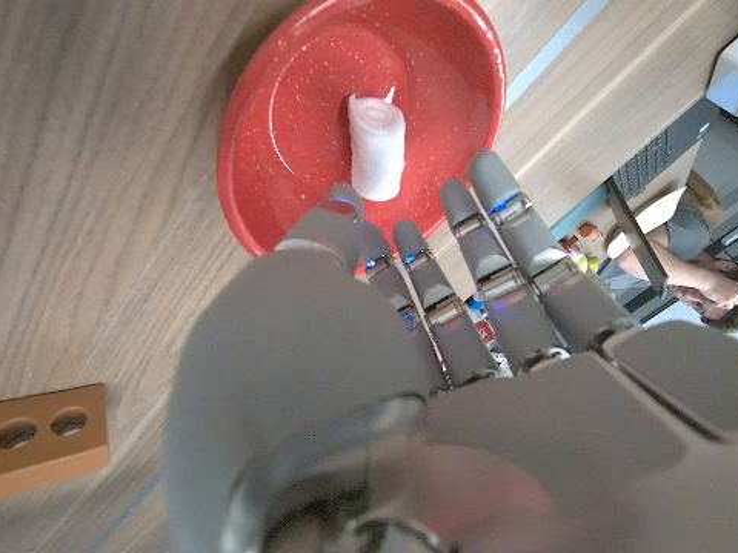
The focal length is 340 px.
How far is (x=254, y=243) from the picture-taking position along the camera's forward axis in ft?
0.62

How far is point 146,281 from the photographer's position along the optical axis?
0.808 ft

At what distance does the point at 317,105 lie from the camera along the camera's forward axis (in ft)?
0.67

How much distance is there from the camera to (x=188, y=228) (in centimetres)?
23.0

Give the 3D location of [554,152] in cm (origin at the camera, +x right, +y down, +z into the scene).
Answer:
(19.4, -11.8, 34.6)

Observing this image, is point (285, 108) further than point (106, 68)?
Yes

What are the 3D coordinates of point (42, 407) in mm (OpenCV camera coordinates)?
(-248, 93, 275)

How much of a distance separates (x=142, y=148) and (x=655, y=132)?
54.0cm

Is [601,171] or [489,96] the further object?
[601,171]

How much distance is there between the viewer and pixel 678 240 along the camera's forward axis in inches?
40.29

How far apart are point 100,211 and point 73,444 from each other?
0.18 meters

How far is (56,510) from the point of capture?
0.44 metres

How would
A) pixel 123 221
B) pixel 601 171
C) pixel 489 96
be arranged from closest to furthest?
1. pixel 489 96
2. pixel 123 221
3. pixel 601 171

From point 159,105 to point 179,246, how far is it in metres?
0.09

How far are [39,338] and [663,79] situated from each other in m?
0.58

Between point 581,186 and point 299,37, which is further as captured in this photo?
point 581,186

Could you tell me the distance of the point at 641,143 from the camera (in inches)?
16.38

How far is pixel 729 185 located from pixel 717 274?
85.7 cm

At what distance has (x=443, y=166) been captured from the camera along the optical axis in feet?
0.77

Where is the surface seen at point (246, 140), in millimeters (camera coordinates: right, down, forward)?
(-62, -64, 185)

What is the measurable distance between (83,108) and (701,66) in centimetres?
53.8

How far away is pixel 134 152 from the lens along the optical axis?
185 mm

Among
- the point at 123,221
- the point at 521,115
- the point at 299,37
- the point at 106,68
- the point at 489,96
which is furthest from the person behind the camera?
the point at 521,115
